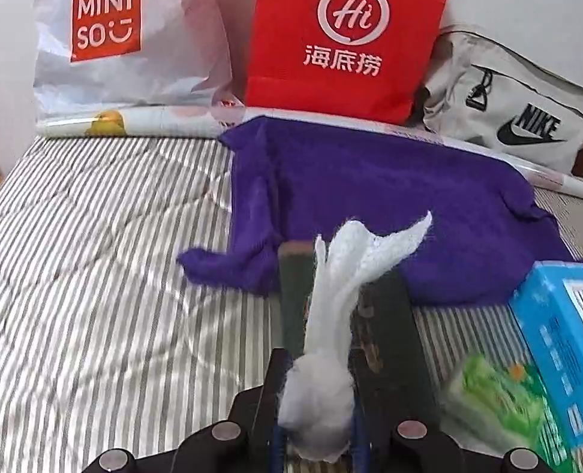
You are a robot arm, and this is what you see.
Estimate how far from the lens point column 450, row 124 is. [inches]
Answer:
Depth: 18.8 in.
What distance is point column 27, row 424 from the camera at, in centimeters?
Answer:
About 16.8 cm from the camera.
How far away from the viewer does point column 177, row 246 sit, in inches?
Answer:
The depth is 11.6 in.
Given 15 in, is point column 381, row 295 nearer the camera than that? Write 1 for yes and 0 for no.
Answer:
1
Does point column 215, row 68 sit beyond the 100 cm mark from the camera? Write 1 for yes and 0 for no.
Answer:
0
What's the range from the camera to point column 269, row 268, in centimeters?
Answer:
Maybe 24.8 cm.
